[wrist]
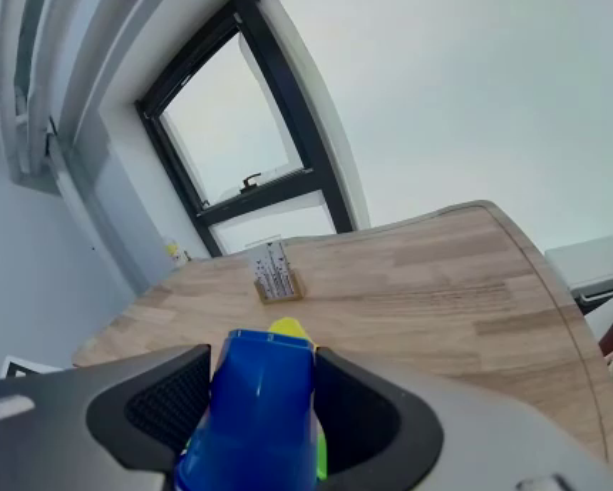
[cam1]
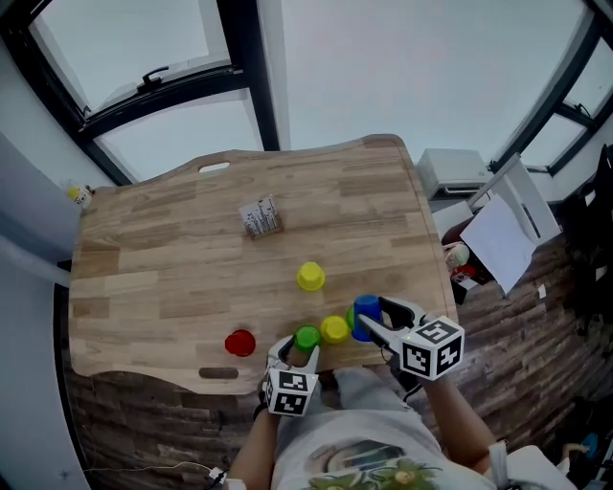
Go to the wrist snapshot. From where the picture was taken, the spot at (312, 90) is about 76.5 centimeters away.
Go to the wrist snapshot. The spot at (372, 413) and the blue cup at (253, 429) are 5.1 centimeters apart.
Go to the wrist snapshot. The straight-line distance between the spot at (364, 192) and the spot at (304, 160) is 30.1 centimeters.
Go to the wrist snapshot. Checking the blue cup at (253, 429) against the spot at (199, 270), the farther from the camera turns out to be the spot at (199, 270).
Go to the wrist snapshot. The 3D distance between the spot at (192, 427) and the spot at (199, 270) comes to 91.8 centimeters.
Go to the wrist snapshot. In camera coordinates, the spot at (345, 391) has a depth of 7.0 centimeters.
